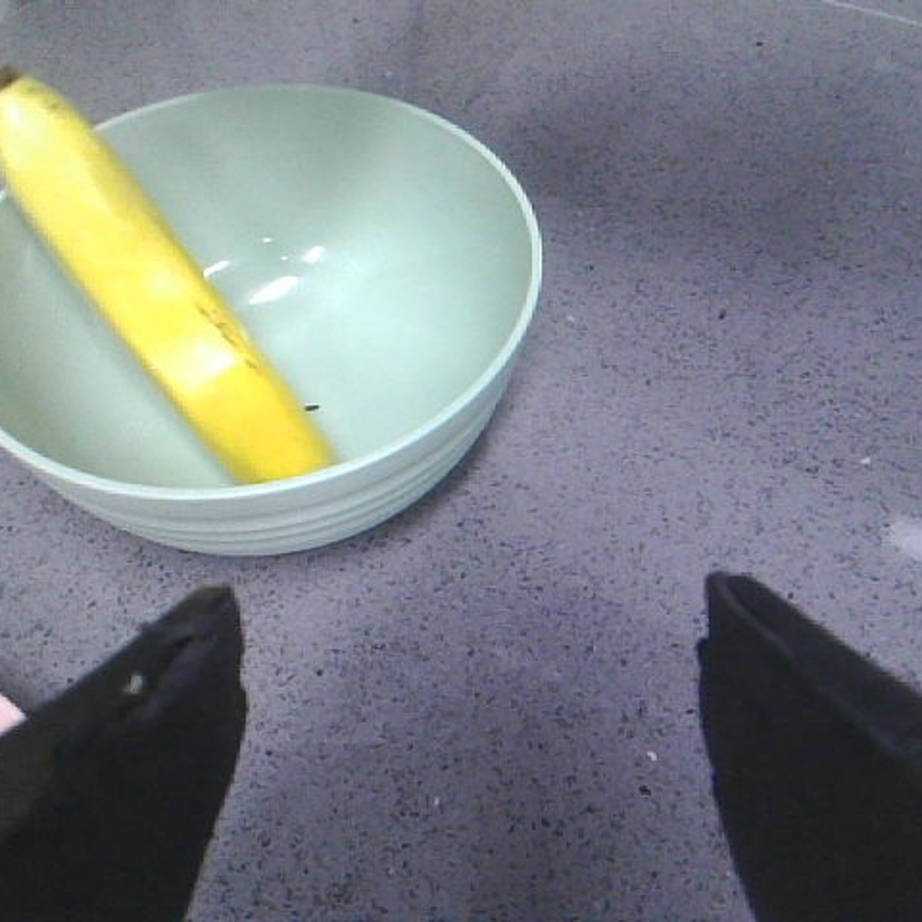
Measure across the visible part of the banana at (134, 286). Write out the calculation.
Physical size ≈ 3.4 cm
Endpoints: (100, 312), (185, 249)
Apparent size = √((185 - 100)² + (312 - 249)²) = 106 px
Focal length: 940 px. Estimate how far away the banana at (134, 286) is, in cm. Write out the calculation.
Distance = focal length · physical size / apparent size = 940 · 3.4 / 106 = 30.2 cm
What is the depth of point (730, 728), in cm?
10.3
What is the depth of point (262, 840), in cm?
29.1
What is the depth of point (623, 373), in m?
0.41
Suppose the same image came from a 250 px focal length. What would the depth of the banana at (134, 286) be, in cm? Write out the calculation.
Distance = focal length · physical size / apparent size = 250 · 3.4 / 106 = 8.0 cm
